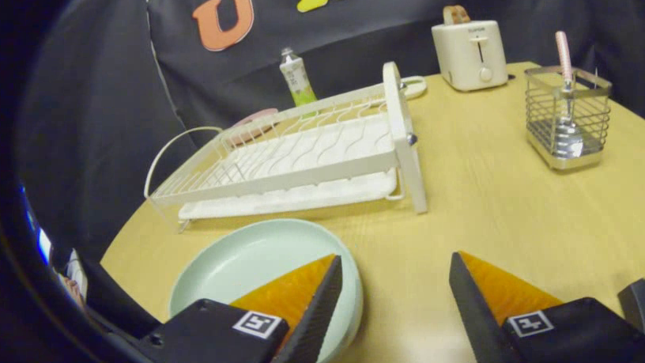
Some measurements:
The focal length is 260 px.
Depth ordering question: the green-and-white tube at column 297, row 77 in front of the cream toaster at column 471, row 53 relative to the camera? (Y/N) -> N
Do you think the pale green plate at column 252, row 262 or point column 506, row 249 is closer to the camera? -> point column 506, row 249
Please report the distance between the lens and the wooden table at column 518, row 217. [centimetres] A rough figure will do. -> 18
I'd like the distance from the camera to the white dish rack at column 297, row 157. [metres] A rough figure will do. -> 0.44
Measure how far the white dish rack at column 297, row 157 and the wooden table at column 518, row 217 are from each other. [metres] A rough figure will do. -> 0.35
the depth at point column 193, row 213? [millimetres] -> 378
